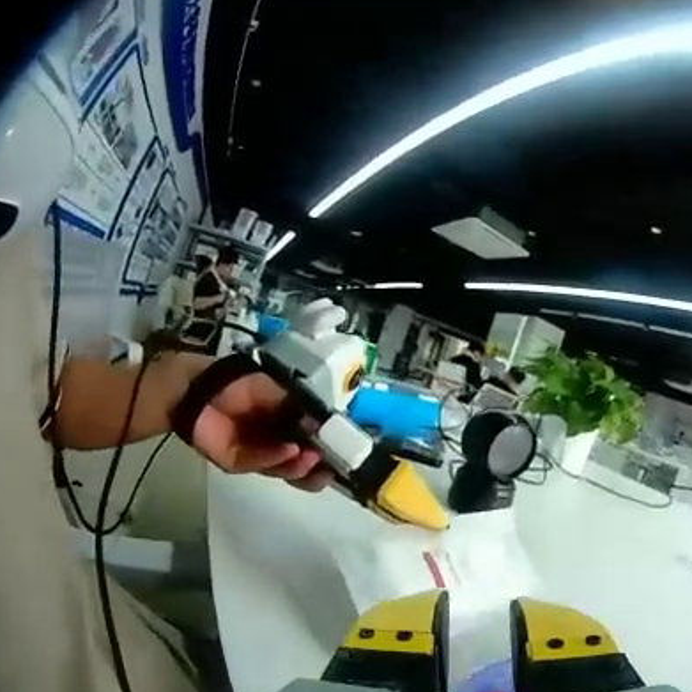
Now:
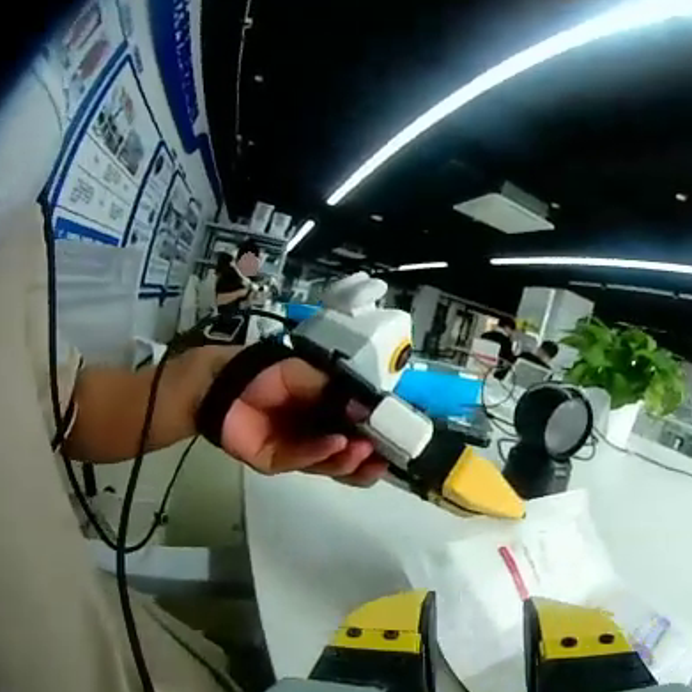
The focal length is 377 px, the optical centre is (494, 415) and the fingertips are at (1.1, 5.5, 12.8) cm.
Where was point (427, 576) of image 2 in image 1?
[359, 574]
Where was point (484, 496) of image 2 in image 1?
[413, 507]
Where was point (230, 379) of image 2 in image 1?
[204, 386]
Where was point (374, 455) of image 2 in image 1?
[321, 464]
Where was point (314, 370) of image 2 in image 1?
[276, 385]
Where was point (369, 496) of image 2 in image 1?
[316, 500]
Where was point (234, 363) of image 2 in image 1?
[208, 372]
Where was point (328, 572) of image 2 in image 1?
[278, 568]
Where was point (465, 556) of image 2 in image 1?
[393, 559]
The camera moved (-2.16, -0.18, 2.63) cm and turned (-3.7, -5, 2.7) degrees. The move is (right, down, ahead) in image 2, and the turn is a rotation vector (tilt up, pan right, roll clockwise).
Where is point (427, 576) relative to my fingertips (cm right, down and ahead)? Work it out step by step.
In image 1: (359, 574)
Lens distortion: too large to triangulate
Estimated depth ≈ 18.6 cm
Right of the camera ≈ -3.6 cm
Down from the camera ≈ 8.6 cm
From the fingertips = (right, down, depth) - fingertips = (-3.6, 8.6, 18.6) - (1.1, 5.5, 12.8) = (-4.7, 3.1, 5.8) cm
Between the fingers? no
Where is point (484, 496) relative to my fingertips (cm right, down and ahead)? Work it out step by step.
In image 1: (413, 507)
Lens distortion: small
With the camera's turn undone = (413, 507) rotated by (3.7, 5, -2.7) degrees = (451, 483)
Parallax in x = 451 - 484 = -33 px
Pixels from centre = 451 - 494 = -43 px
Depth = (focal length · move right - pixels from centre · move ahead) / parallax = (377 · (-2.16) - (-43) · 2.63) / (-33) = (-814.32 - (-113.09)) / (-33) = -701.23 / (-33) = 21.2 cm
Right of the camera = (x - centre x) · depth / focal length = (484 - 494) · 21.2 / 377 = -0.6 cm
Down from the camera = (y - centre y) · depth / focal length = (496 - 415) · 21.2 / 377 = 4.6 cm
From the fingertips = (right, down, depth) - fingertips = (-0.6, 4.6, 21.2) - (1.1, 5.5, 12.8) = (-1.7, -0.9, 8.4) cm
Between the fingers? no
